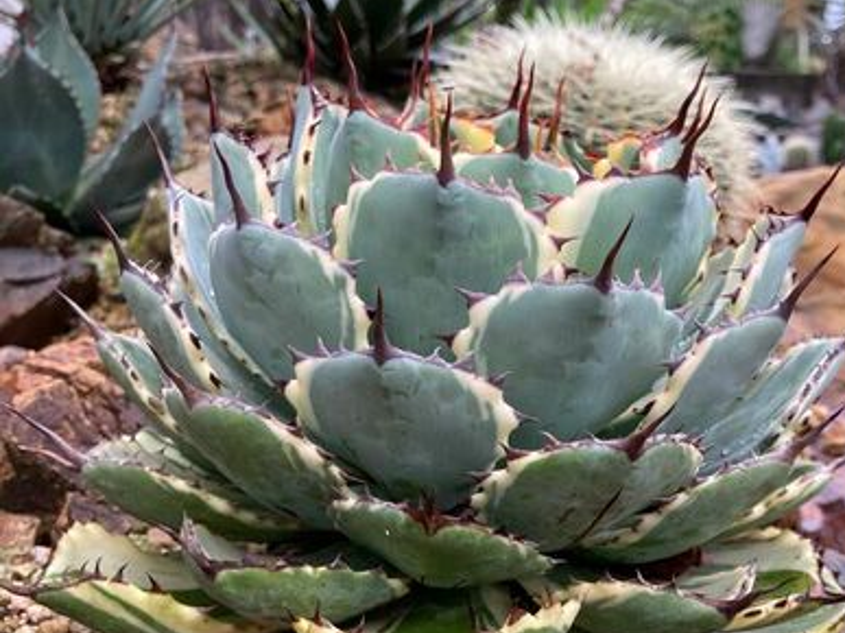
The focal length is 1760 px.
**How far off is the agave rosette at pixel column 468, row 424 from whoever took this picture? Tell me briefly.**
26.2 in, roughly.

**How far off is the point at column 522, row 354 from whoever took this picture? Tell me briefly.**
26.5 in, roughly.

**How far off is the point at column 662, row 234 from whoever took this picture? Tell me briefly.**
27.5 in, roughly.

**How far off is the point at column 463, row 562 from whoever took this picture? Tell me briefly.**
26.5 in, roughly.

